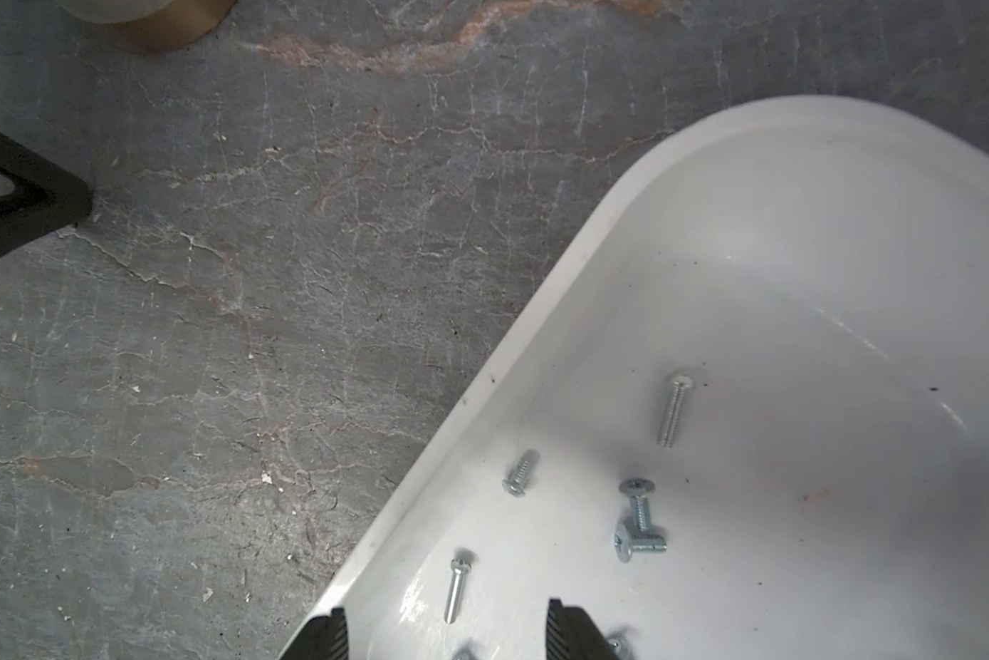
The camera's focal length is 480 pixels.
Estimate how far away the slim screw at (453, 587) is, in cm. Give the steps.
Actual span: about 2.3 cm
Endpoints: (444, 620), (462, 559)
Apparent span = sqrt((462 - 444)^2 + (620 - 559)^2) = 64 px
Distance = focal length * actual span / apparent span = 480 * 2.3 / 64 = 17.2 cm
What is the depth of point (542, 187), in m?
0.18
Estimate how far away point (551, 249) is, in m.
0.18
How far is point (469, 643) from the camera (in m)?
0.18
